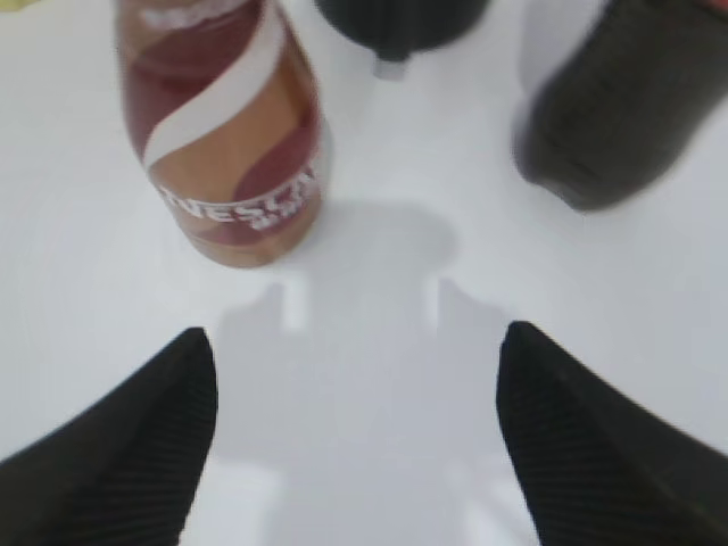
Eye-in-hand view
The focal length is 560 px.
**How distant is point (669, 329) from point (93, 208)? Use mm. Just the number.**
287

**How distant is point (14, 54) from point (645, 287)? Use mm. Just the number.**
363

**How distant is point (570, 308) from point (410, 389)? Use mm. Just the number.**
86

